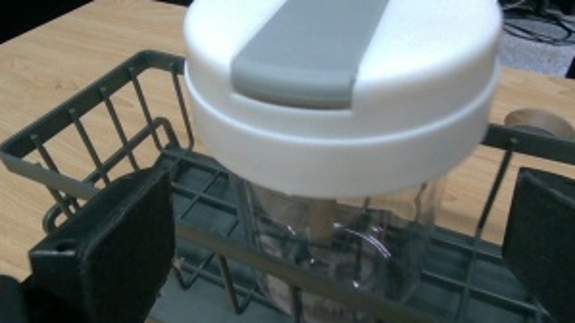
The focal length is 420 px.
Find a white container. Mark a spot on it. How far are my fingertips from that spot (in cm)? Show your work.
Where the fingertips would meet: pixel (330, 195), depth ~ 11.2 cm
White container: pixel (341, 68), depth ~ 8.1 cm
Forward = object depth - fingertip depth = 8.1 - 11.2 = -3.1 cm
Right of the fingertips ~ 0.0 cm
Down from the fingertips ~ -2.6 cm
Distance = sqrt(forward**2 + right**2 + down**2) = sqrt((-3.1)**2 + 0.0**2 + (-2.6)**2) = 4.0 cm
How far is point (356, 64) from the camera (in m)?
0.08
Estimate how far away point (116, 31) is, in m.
0.48
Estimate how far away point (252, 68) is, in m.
0.08
